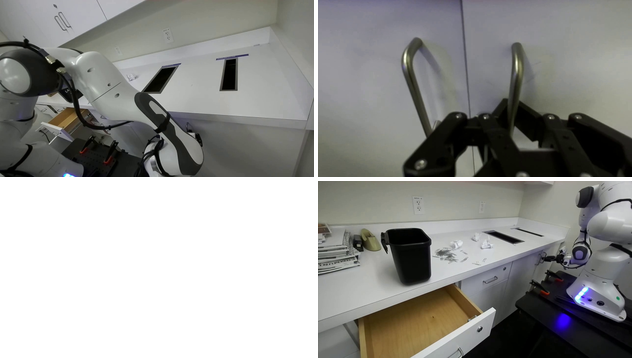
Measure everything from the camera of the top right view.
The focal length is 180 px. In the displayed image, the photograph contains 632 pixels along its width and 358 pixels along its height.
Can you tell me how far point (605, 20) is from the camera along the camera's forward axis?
0.430 ft

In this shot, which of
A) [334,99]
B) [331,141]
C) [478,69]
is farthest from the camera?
[331,141]

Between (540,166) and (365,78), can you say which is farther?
(365,78)

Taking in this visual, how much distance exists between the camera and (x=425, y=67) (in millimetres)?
177

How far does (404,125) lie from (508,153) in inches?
8.05

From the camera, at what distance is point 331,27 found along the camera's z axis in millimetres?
163

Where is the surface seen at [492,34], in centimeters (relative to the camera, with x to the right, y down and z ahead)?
(1.3, -4.4, 14.8)

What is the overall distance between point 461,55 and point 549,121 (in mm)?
93

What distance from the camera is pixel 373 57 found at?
17.8 centimetres

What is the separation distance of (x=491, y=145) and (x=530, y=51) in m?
0.09

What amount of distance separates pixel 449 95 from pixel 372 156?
24.1 centimetres

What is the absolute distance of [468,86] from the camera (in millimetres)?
185

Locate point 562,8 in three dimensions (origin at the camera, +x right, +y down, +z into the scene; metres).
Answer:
(0.060, -0.056, 0.125)

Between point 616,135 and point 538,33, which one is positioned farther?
point 538,33

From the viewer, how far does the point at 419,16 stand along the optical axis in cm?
14.7

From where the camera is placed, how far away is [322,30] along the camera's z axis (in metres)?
0.17

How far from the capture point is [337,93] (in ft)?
0.73

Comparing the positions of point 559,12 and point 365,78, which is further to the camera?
point 365,78

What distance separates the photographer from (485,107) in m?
0.20

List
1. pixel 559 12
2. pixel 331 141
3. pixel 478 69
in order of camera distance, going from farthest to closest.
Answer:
pixel 331 141 → pixel 478 69 → pixel 559 12

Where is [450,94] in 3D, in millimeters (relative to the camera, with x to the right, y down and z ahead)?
(-28, 6, 195)

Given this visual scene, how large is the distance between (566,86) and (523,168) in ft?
0.41

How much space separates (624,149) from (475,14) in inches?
5.02
